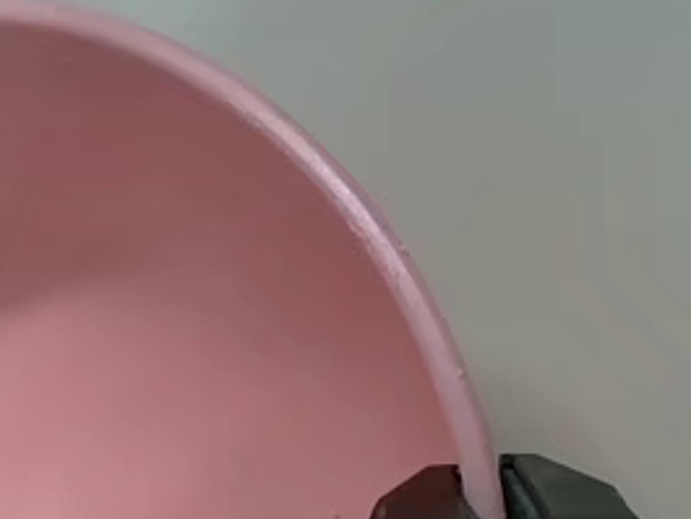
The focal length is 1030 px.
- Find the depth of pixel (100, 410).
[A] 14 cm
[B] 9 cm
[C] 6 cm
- [A]
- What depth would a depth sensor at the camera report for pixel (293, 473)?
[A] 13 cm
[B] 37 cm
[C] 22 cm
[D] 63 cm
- [A]
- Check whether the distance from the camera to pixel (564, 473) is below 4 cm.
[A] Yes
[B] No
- [B]
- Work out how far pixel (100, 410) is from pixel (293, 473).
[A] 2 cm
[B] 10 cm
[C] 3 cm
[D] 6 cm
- [C]
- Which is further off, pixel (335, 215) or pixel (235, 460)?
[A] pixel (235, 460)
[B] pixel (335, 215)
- [A]
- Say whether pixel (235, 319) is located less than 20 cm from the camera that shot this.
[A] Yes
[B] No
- [A]
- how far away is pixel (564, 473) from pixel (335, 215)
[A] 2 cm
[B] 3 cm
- [B]
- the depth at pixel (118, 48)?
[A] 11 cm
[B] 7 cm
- [A]
